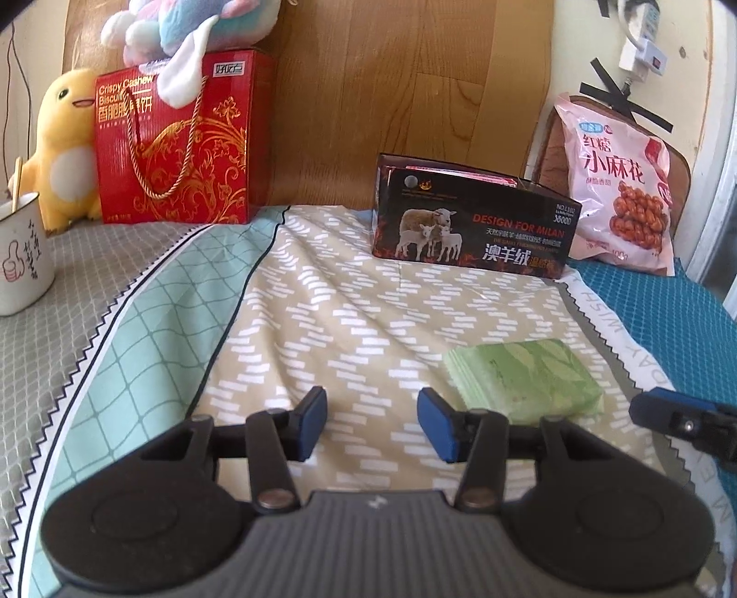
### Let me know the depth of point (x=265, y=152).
Measured from the camera, point (x=265, y=152) is 371mm away.

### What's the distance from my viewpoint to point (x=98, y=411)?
In camera coordinates, point (x=98, y=411) has a depth of 128mm.

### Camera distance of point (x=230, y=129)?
The photo places point (x=230, y=129) at a depth of 290mm.

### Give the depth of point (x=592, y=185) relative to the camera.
In this image, the depth of point (x=592, y=185) is roughly 351mm.

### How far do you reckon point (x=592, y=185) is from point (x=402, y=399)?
As the crow flies, point (x=592, y=185) to point (x=402, y=399) is 378mm.

